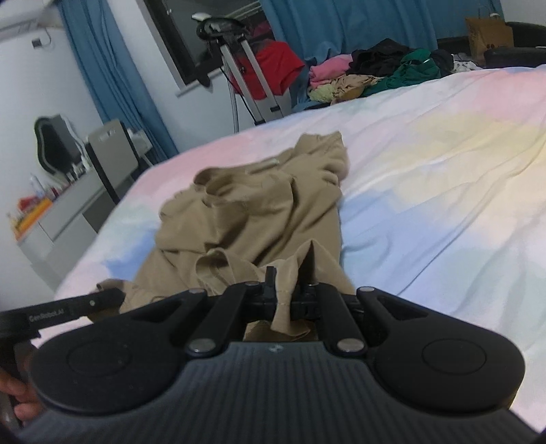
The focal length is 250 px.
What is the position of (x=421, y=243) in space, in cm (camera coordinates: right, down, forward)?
(12.4, 2.6, 19.0)

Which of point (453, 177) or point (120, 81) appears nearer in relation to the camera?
point (453, 177)

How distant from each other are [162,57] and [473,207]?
1936 mm

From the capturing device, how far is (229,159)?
488 mm

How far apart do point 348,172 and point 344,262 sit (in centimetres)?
13.9

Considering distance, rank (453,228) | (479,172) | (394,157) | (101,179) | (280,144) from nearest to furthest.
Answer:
(453,228), (479,172), (394,157), (280,144), (101,179)

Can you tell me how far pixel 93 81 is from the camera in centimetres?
142.3

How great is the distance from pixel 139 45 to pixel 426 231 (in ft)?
6.725

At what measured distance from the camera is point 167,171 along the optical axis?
59.0cm

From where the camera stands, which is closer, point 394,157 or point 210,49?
point 394,157

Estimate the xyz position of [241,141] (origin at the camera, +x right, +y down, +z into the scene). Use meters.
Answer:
(-0.079, -0.155, 0.540)

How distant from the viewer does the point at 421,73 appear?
2.649 feet

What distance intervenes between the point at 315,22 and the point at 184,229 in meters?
1.428

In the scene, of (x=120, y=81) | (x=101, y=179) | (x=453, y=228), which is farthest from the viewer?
(x=120, y=81)

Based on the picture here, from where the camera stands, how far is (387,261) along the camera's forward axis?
19.2 centimetres

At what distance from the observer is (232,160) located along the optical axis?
479 millimetres

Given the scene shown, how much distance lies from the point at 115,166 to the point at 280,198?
4.473 ft

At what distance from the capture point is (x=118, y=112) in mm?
1577

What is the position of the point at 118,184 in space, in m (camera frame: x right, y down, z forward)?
(-0.898, -0.159, 1.237)

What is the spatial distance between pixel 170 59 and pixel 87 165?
943 millimetres

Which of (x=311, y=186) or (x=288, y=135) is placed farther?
(x=288, y=135)

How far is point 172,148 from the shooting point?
5.922ft

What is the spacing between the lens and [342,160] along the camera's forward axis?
0.299 metres
